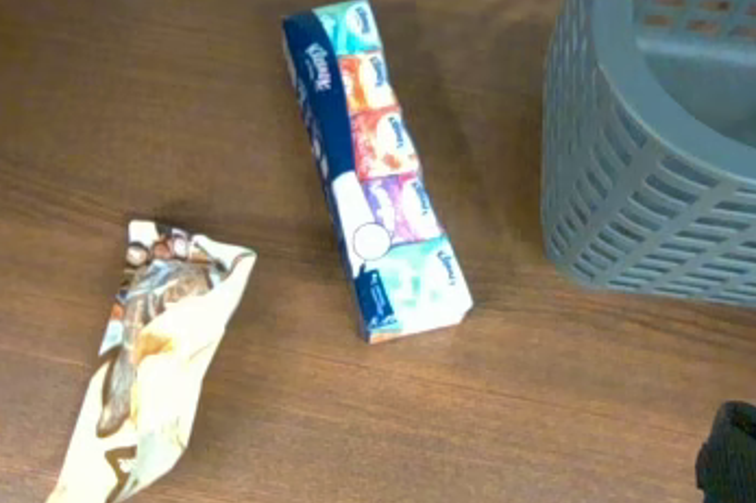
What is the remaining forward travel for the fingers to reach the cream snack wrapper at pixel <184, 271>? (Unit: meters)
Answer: The cream snack wrapper at pixel <184, 271>: 0.337 m.
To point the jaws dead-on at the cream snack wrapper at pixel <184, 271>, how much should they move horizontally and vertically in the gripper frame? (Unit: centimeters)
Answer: Go 11.2 cm to the left and 18.1 cm down.
